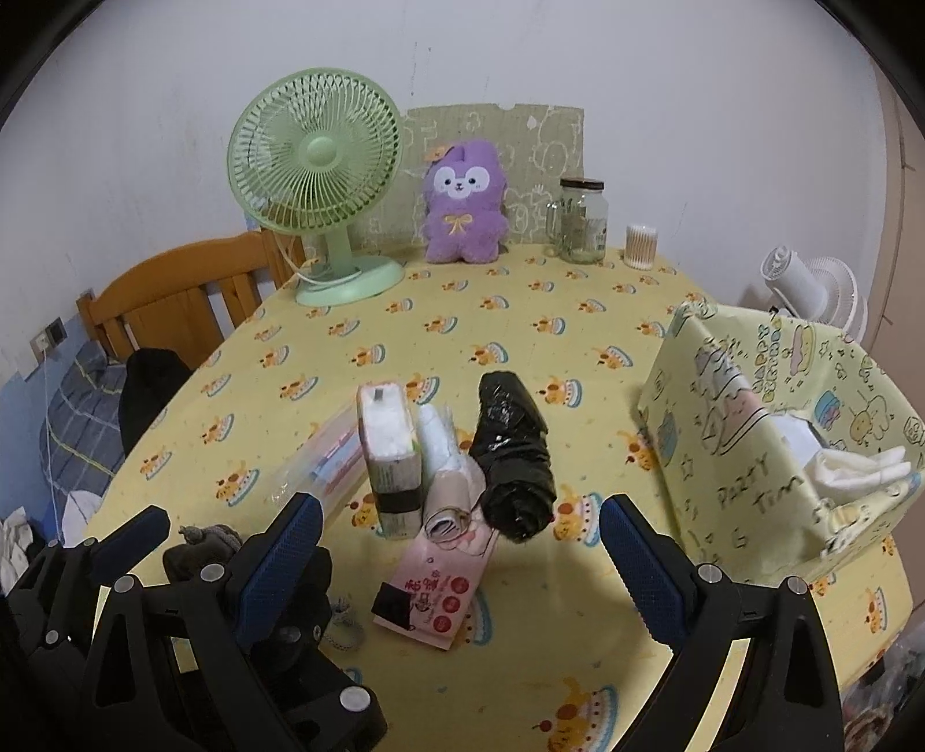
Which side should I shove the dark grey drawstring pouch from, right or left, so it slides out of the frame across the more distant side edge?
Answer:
left
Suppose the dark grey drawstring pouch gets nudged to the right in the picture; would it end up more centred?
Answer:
yes
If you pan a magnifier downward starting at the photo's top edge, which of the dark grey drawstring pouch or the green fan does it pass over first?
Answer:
the green fan
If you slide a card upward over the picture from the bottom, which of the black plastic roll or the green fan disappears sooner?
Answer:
the black plastic roll
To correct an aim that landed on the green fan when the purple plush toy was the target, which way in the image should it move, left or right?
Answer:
right
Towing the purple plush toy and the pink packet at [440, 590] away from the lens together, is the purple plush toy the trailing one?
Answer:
no
